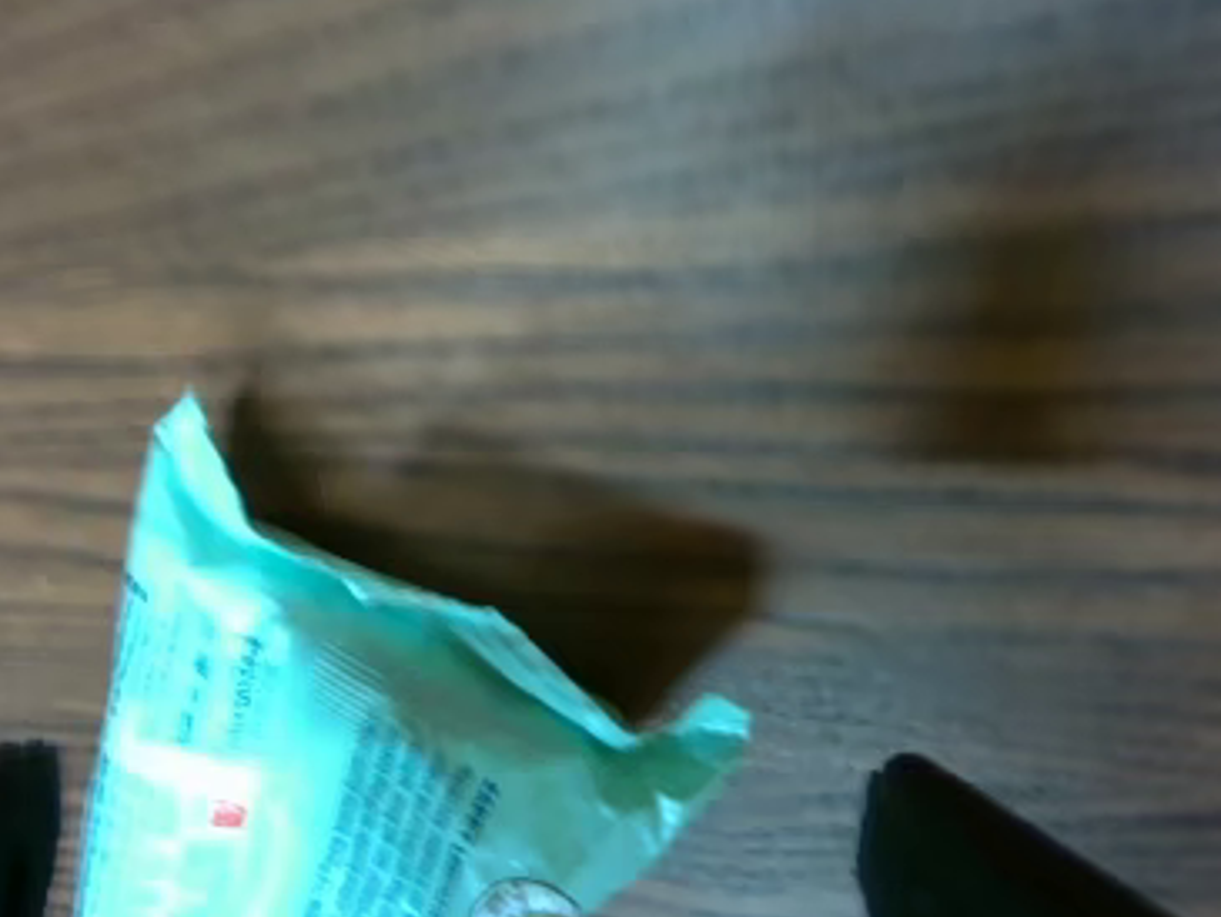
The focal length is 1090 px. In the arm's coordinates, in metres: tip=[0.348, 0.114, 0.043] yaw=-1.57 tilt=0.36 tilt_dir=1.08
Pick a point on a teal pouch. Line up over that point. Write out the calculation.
Teal pouch: pixel (376, 798)
Spot straight below the gripper: (551, 649)
Offset right in the picture ~ -0.016 m
Offset up in the picture ~ -0.014 m
Picture right, in the arm's axes = (cos(yaw), sin(yaw)) = (cos(-1.57), sin(-1.57)) = (0.001, -1.000)
Picture up, in the arm's axes = (-sin(yaw), cos(yaw)) = (1.000, 0.001)
Move = offset right * picture right + offset up * picture up = -0.016 * (0.001, -1.000) + (-0.014) * (1.000, 0.001) = (-0.014, 0.016) m
Target = tip + move = (0.348, 0.114) + (-0.014, 0.016) = (0.334, 0.130) m
Length of the move = sqrt((-0.014)**2 + 0.016**2) = 0.021 m
Lined up to begin with (within 0.02 m)? 0.021 >= 0.02, so no
